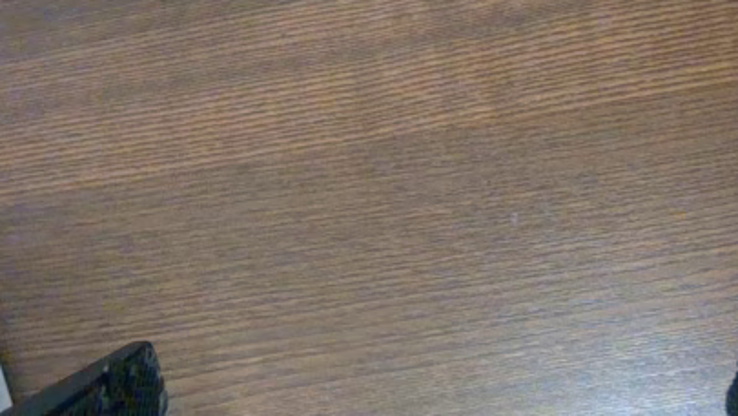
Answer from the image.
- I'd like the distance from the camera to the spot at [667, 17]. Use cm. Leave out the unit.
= 25.0
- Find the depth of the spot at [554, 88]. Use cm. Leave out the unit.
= 25.7
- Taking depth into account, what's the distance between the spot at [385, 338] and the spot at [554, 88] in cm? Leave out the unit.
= 13.5
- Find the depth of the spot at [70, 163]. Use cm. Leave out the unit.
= 28.2
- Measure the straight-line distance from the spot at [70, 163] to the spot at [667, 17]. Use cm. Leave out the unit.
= 27.9
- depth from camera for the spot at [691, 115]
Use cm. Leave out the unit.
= 25.0
